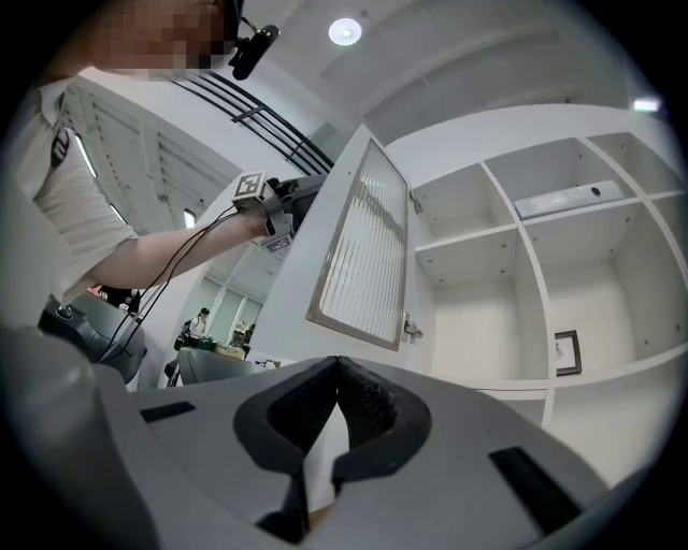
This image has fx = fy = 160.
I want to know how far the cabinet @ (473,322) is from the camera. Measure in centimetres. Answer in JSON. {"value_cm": 40.8}
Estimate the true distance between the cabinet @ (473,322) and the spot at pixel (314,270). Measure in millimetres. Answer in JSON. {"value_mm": 504}
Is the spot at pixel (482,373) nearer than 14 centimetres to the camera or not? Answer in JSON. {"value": false}
